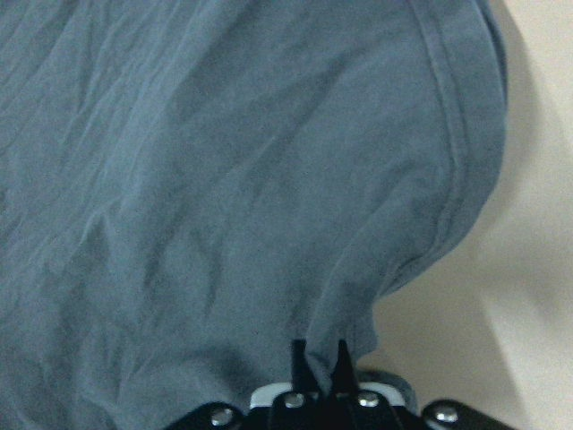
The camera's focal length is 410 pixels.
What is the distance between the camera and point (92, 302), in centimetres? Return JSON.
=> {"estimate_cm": 25.5}
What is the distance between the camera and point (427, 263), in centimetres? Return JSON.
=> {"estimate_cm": 17.3}
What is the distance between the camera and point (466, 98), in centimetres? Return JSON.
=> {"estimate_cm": 17.6}
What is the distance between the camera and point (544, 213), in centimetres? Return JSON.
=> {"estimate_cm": 16.9}
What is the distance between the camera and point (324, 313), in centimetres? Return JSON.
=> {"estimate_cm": 14.9}
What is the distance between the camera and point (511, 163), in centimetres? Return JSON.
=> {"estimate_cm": 17.5}
